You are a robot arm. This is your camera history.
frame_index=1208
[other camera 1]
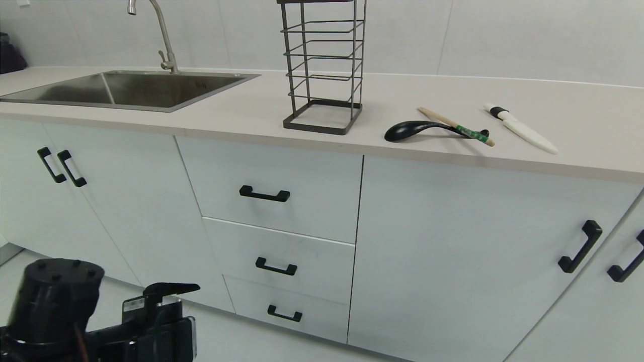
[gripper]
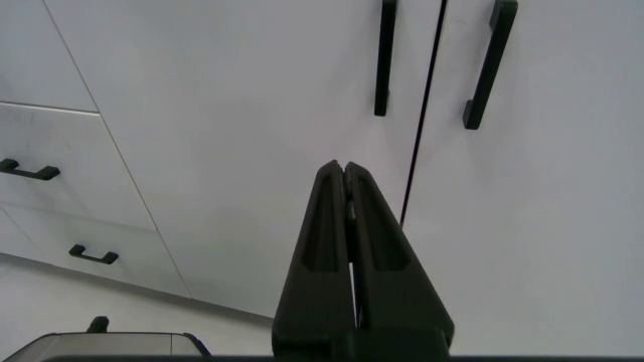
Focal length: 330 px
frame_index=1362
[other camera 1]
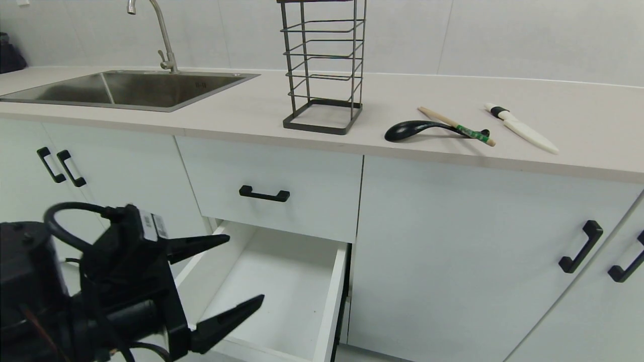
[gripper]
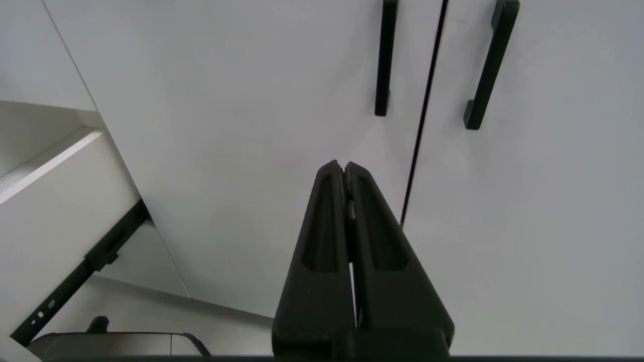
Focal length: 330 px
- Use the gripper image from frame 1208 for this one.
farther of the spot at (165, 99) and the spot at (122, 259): The spot at (122, 259)
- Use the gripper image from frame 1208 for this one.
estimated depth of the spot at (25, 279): 0.842 metres
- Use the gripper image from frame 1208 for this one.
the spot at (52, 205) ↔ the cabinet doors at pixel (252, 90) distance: 0.516 metres
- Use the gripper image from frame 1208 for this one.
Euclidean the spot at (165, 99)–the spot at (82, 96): 0.123 metres
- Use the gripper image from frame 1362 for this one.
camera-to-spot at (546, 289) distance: 0.366 metres
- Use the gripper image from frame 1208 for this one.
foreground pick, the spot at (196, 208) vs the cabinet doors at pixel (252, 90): The cabinet doors at pixel (252, 90)
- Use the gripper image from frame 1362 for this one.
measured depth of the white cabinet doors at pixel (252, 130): 0.355 metres
